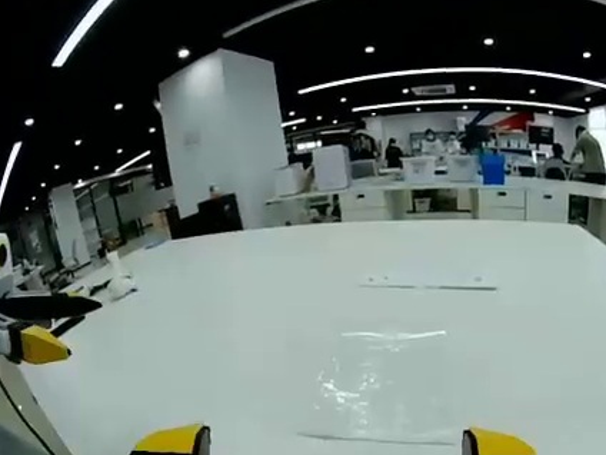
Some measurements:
Relative to the camera, is the surface at (415, 289) nearer than the surface at (319, 118)?
1. No 2. Yes
2. Yes
Find the depth of the surface at (449, 135).
1. 5.82 m 2. 12.52 m
1. 5.82 m
how far is it the surface at (209, 132) to the surface at (299, 236)
1. 2.13 m 2. 3.21 m
1. 2.13 m
Please tell me the depth of the surface at (299, 236) as seen from the camera.
1. 1.16 m 2. 1.69 m
1. 1.16 m
